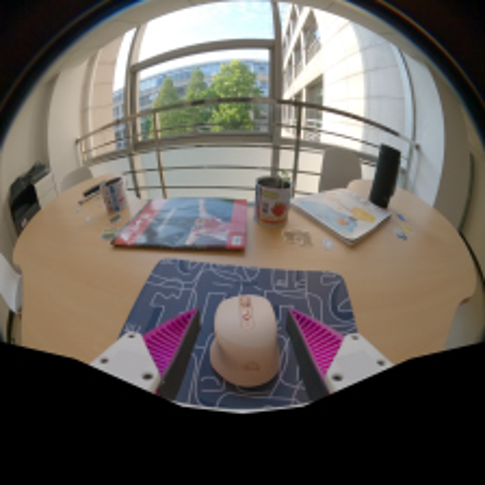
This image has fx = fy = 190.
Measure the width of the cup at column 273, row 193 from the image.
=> I'd say 6 centimetres.
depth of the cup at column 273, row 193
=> Roughly 35 centimetres.
